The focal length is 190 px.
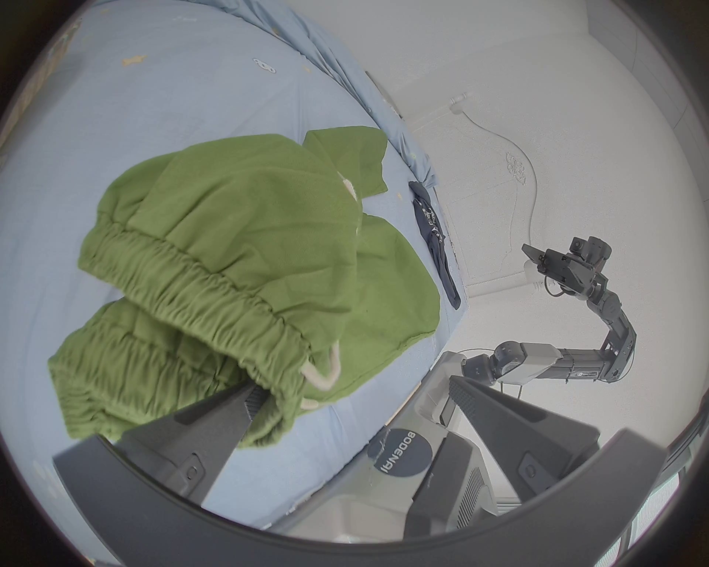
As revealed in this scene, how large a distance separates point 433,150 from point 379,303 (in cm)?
139.0

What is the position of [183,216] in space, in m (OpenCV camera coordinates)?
(-0.076, -0.030, 0.064)

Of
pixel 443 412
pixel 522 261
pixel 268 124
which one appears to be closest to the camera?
pixel 268 124

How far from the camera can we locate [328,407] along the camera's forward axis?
0.561 feet

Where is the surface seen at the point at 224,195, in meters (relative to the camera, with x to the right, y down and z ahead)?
(-0.060, -0.041, 0.073)

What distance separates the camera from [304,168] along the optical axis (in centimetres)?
9.2

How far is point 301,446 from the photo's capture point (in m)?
0.137

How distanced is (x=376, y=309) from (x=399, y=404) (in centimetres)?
16.1

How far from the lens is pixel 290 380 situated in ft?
0.232

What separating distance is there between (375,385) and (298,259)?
0.211 m

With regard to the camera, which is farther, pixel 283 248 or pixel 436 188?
pixel 436 188

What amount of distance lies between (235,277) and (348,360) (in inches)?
5.73

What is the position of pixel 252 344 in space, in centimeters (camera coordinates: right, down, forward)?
(-3.9, 2.3, 6.6)

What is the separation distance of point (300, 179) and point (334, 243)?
1.53 inches

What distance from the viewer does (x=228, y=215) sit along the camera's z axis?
0.074 metres

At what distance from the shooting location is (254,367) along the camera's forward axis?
66mm

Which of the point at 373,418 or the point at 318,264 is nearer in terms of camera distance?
the point at 318,264

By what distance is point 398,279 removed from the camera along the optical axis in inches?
13.29

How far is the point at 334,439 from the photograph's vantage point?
6.46 inches

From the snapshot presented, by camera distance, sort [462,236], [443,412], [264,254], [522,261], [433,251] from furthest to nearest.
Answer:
[462,236] → [522,261] → [433,251] → [443,412] → [264,254]

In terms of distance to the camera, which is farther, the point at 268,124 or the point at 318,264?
the point at 268,124

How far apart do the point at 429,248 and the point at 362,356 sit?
0.502 meters

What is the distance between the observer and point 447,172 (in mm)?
1091
